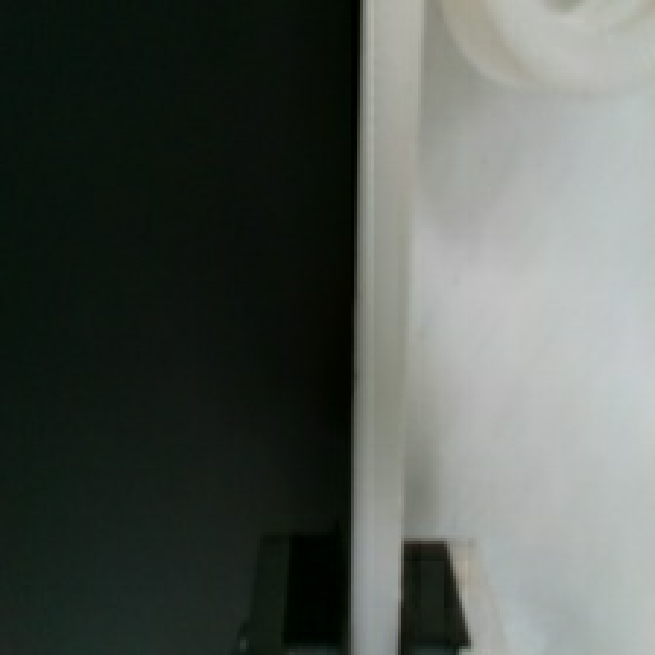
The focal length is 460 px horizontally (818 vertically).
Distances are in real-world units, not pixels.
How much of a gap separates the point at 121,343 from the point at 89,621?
0.041 meters

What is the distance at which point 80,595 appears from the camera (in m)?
0.106

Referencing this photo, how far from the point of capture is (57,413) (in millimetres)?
99

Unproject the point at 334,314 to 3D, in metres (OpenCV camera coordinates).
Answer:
(0.001, -0.001, 0.093)

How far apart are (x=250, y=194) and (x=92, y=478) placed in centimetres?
5.0

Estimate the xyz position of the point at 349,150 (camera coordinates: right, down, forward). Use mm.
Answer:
(3, -18, 88)

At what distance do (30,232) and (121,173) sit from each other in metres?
0.020

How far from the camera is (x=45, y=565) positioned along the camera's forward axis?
10.5cm

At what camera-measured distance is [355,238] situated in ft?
0.299

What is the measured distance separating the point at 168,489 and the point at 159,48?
0.168 feet

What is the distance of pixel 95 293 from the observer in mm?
94

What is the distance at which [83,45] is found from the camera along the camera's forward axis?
0.085 m

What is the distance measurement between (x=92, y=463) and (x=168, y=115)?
0.046 m

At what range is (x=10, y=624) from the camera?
108mm

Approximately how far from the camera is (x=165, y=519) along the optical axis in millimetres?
101

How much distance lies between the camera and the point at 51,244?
0.092 m

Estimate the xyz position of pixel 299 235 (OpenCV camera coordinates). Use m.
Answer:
(-0.006, -0.010, 0.090)
